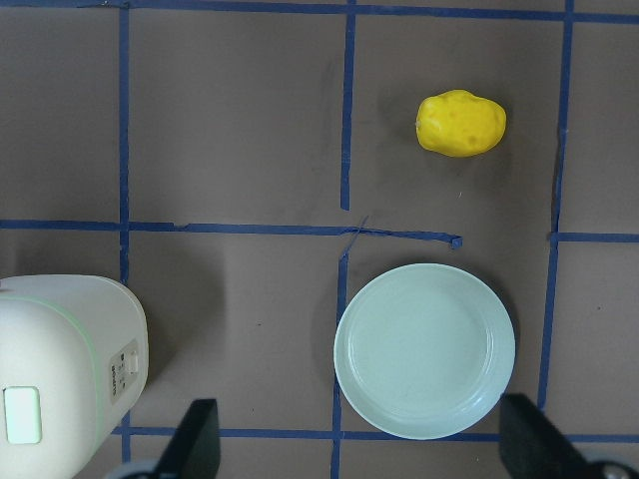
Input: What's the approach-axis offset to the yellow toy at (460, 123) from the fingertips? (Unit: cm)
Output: It's 30.4 cm.
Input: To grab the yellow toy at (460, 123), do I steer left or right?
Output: It's right for the yellow toy at (460, 123).
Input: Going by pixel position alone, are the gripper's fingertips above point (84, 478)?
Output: Yes.
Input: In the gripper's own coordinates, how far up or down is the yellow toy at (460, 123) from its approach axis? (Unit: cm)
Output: Move 14.4 cm up.
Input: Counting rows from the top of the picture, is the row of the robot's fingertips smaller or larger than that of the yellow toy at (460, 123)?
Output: The row number is larger for the robot's fingertips.
